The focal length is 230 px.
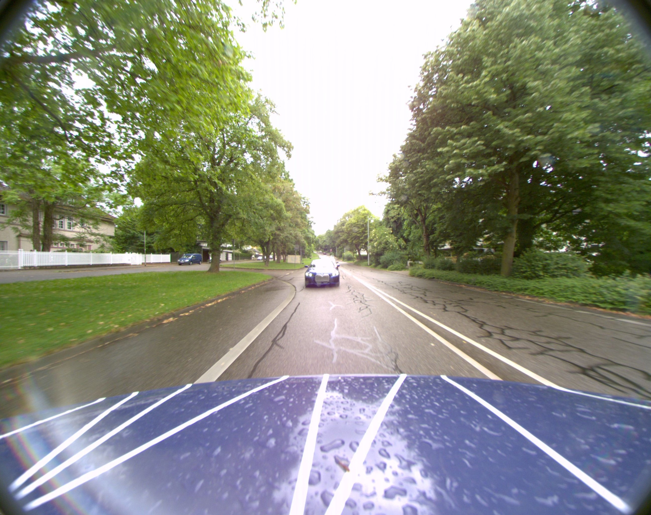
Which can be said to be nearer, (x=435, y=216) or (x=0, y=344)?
(x=0, y=344)

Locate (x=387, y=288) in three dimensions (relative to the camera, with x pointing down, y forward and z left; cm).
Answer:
(145, 1189, -316)

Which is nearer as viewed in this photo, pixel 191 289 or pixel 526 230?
pixel 191 289

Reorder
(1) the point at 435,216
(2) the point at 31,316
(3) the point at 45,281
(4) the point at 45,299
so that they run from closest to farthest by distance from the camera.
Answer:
(2) the point at 31,316
(4) the point at 45,299
(3) the point at 45,281
(1) the point at 435,216

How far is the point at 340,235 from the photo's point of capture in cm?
5194

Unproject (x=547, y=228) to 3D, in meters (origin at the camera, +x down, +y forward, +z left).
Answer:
(-2.44, 18.00, -17.36)

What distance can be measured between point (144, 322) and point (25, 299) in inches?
201

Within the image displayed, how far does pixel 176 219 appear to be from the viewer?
18.7 m

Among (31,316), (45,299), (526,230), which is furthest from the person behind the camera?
(526,230)

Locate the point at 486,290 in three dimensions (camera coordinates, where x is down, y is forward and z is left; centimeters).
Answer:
(144, 1079, -753)

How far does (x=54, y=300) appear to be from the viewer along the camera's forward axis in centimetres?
709

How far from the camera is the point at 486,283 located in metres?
11.0

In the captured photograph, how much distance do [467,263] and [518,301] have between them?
17.0 ft

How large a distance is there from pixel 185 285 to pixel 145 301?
3586mm

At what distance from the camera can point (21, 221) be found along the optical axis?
2398 cm

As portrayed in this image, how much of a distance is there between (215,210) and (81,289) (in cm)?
873

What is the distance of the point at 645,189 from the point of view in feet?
30.8

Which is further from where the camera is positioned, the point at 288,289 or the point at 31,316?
the point at 288,289

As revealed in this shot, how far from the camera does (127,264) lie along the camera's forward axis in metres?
28.6

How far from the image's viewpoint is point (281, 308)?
301 inches

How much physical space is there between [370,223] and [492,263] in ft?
107

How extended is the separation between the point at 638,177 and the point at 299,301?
16.7m

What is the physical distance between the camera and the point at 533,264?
9.61 m
